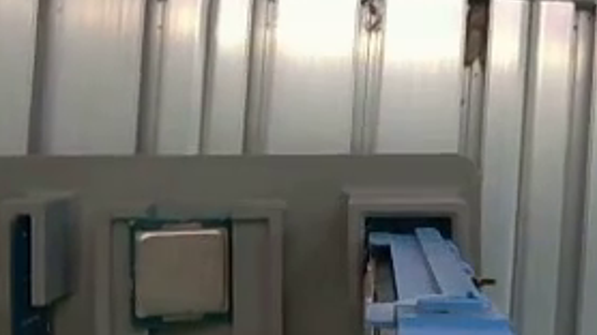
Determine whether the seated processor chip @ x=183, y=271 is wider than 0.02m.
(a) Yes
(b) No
(a)
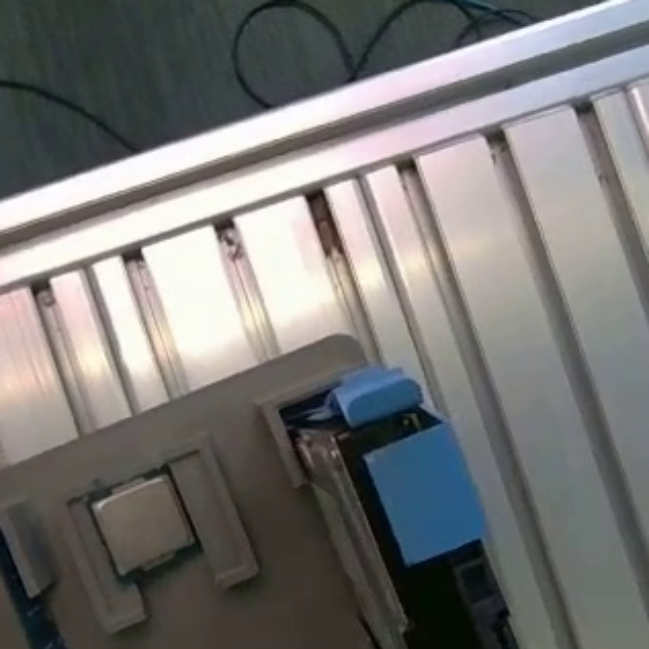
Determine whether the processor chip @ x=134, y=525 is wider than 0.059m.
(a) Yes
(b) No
(b)
